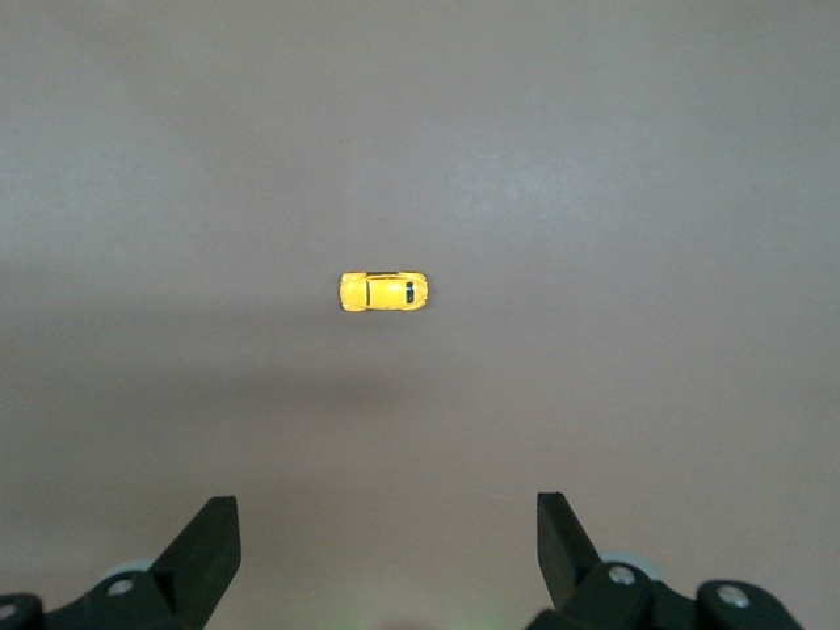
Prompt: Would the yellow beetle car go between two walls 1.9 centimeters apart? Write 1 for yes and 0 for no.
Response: 0

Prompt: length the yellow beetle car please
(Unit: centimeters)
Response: 10.3

